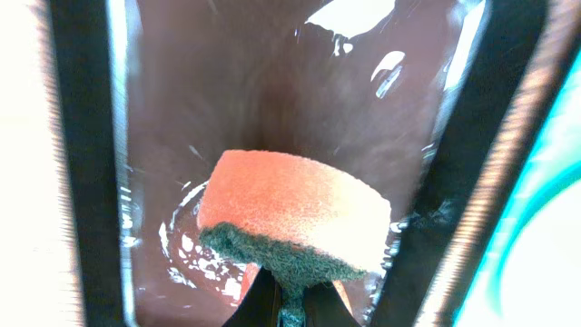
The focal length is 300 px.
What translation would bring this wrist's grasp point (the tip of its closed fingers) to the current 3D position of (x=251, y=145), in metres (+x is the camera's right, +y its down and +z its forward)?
(-0.022, -0.044, 0.070)

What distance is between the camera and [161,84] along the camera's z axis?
15.3 centimetres

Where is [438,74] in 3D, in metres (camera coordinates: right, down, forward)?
(0.076, -0.046, 0.151)

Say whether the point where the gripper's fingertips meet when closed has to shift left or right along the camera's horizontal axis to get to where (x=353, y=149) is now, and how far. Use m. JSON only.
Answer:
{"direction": "right", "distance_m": 0.036}

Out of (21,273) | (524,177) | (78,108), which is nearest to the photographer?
(78,108)

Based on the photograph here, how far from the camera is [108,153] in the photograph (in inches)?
6.25

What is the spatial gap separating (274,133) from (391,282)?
127 millimetres

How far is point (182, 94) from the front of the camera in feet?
0.509

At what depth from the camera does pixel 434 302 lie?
21.4 centimetres

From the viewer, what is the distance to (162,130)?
162mm

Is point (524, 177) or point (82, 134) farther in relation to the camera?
point (524, 177)

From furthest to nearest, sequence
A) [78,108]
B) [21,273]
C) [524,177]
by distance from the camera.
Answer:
[21,273], [524,177], [78,108]

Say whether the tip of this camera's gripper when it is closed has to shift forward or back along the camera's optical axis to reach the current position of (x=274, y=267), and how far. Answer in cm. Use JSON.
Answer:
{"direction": "back", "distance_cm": 1.8}

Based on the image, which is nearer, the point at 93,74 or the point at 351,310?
the point at 93,74

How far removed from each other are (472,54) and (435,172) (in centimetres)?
6.4

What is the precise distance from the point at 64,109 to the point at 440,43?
6.97 inches

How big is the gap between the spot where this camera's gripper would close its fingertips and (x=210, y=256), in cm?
11.5

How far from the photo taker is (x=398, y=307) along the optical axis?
0.616 feet

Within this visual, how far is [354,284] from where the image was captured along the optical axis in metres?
0.201

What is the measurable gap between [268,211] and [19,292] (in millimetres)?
245

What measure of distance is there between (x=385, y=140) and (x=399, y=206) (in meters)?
0.044

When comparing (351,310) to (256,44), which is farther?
(351,310)

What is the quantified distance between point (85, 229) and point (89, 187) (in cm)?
2.3

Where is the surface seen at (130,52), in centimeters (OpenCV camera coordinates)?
(-8.1, -5.6, 14.7)

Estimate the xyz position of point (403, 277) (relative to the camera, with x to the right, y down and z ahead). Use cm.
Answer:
(7.1, 7.2, 18.7)

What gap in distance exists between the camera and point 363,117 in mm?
159

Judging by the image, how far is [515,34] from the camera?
0.125 metres
